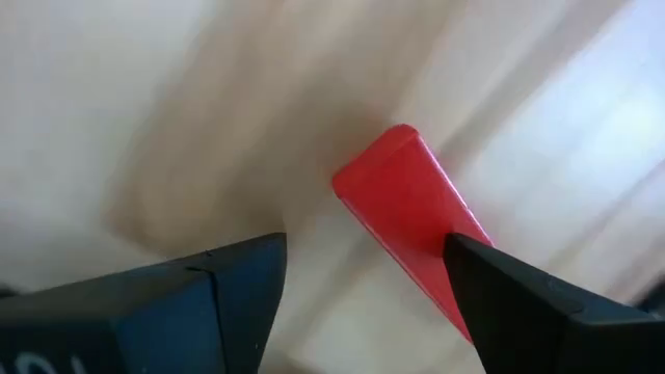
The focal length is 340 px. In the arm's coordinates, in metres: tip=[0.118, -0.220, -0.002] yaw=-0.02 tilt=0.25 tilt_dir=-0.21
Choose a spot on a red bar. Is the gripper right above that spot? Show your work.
Red bar: pixel (410, 213)
Spot straight below the gripper: (359, 236)
Gap right in the image ≈ 0.011 m
Gap up in the image ≈ 0.015 m
Image right, in the arm's axes = (cos(yaw), sin(yaw)) = (cos(-0.02), sin(-0.02)) = (1.000, -0.020)
Image up, in the arm's axes = (-sin(yaw), cos(yaw)) = (0.020, 1.000)
Move = gap right × image right + gap up × image up = 0.011 × (1.000, -0.020) + 0.015 × (0.020, 1.000) = (0.011, 0.015) m
Goal = tip + move = (0.118, -0.220) + (0.011, 0.015) = (0.129, -0.205) m
Length of the move = √(0.011² + 0.015²) = 0.019 m
Lined up (within 0.02 m)? 0.019 < 0.02, so yes
